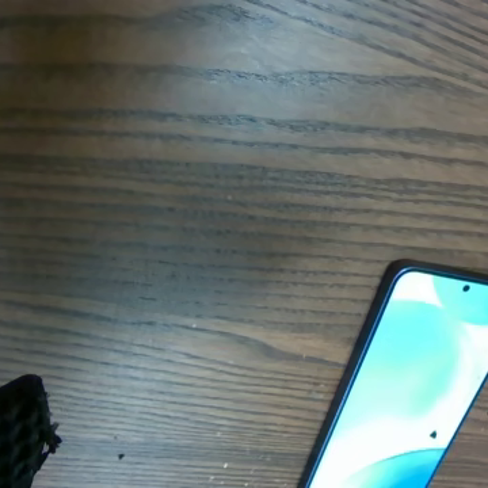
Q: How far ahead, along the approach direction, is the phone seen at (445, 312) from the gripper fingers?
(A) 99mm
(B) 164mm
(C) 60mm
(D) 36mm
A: A
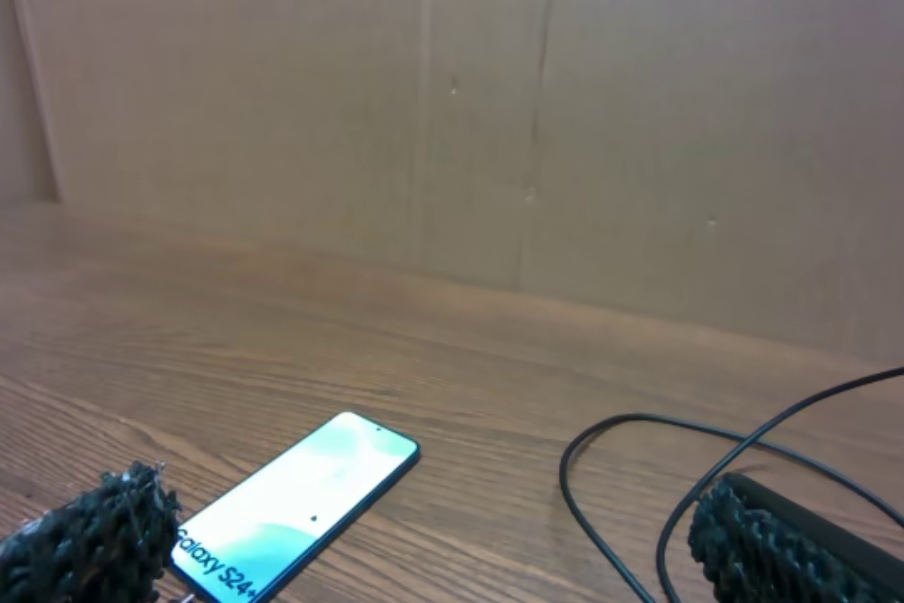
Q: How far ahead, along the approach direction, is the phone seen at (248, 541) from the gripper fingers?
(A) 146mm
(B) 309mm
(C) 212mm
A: A
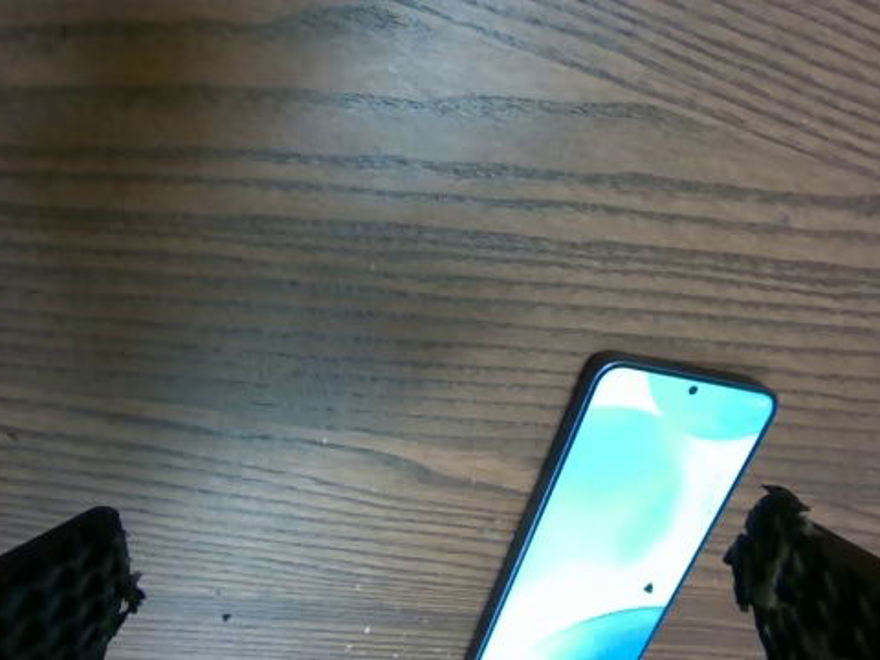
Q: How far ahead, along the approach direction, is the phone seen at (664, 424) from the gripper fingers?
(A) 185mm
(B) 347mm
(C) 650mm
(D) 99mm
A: D
